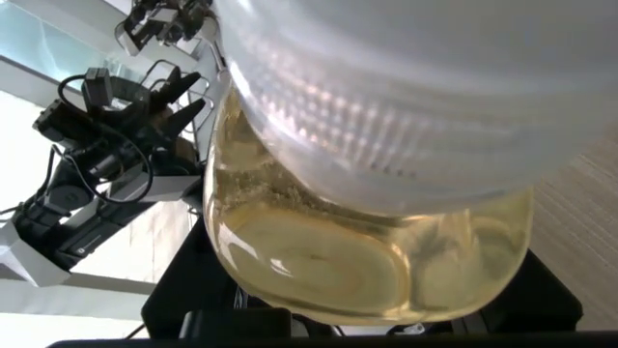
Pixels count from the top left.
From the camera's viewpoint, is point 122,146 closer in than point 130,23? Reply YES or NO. YES
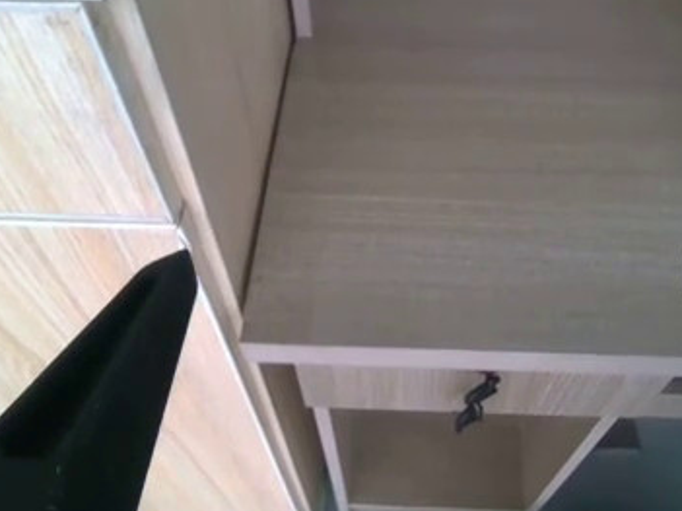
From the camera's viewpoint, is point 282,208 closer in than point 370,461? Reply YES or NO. YES
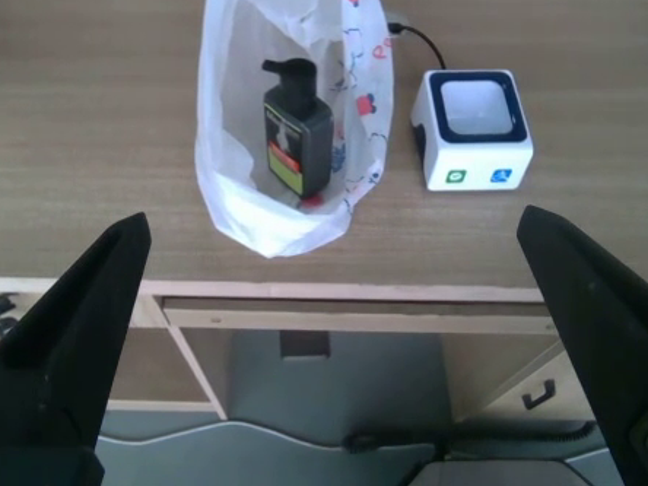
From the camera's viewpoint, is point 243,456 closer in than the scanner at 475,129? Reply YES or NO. NO
